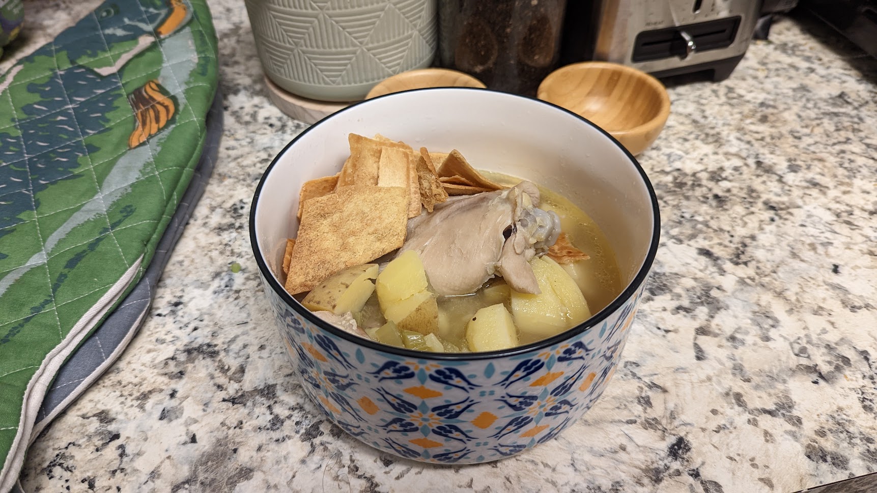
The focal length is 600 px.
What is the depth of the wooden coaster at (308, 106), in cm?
38.8
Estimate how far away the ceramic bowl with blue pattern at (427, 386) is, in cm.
20.1
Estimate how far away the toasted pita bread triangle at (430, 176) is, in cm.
26.7
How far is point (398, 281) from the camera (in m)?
0.228
